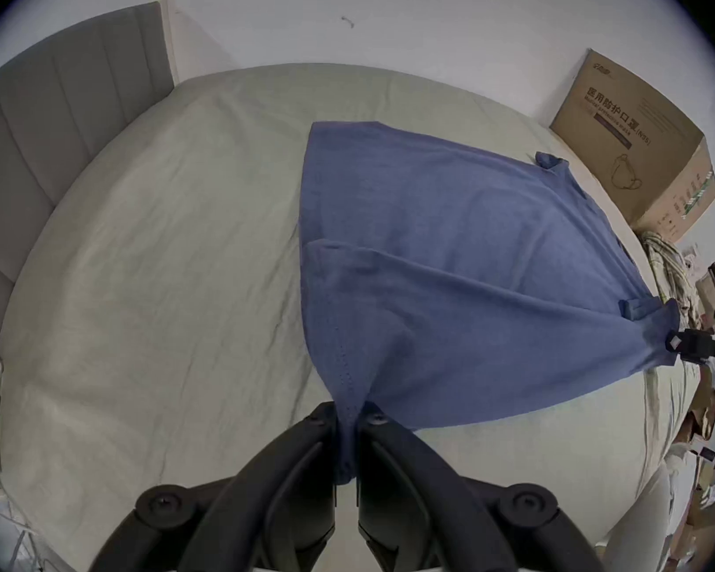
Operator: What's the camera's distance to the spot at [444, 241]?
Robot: 227 mm
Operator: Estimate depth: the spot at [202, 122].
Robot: 326 mm
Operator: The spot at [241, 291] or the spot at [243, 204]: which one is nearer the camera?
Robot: the spot at [241, 291]
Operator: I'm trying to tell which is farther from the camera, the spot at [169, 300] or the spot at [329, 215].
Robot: the spot at [329, 215]
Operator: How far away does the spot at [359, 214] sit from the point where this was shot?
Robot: 235 mm
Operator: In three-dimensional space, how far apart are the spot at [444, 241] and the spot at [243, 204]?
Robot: 201 mm
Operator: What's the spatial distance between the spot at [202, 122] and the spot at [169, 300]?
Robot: 362 mm
